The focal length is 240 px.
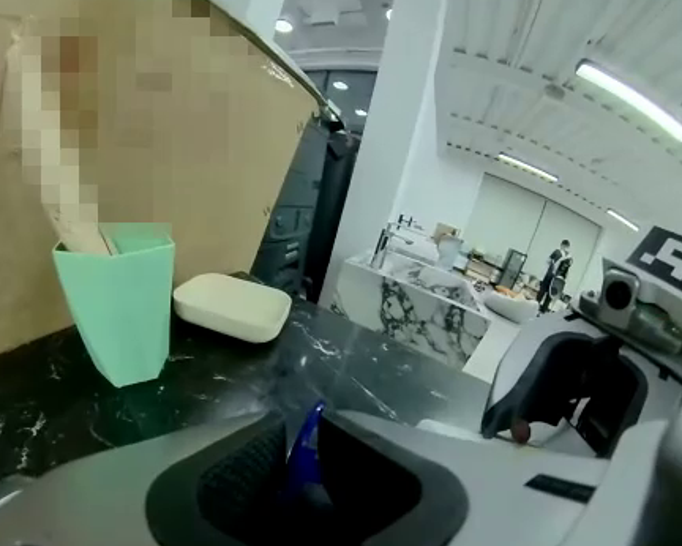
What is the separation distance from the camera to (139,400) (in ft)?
0.341

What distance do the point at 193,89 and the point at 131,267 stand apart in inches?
5.94

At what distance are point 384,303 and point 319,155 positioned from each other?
0.689m

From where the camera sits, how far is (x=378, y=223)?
3.865 feet

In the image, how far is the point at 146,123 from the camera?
122mm

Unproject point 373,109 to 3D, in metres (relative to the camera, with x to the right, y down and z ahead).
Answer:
(0.178, -0.794, 1.063)

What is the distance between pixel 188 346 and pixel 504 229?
21.555 feet

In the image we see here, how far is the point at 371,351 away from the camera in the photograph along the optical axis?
0.776 feet

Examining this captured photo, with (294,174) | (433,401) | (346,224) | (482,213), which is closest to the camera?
(433,401)

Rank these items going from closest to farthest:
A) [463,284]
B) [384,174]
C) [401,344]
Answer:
1. [401,344]
2. [463,284]
3. [384,174]

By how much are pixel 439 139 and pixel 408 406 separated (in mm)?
5981

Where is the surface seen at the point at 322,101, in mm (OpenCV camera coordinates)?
(-18, -244, 303)

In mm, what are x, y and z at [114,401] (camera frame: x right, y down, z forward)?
(-137, 79, 94)

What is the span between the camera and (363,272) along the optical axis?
28.05 inches

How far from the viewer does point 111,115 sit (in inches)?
3.82

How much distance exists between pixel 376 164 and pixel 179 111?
43.20 inches

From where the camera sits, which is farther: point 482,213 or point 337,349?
point 482,213

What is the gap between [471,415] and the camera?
0.185m

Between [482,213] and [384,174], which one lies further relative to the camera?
[482,213]

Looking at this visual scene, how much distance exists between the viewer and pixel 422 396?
19.3 cm

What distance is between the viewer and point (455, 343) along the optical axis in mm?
651

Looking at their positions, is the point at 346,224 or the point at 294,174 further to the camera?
the point at 346,224

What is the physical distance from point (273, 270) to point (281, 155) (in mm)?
679
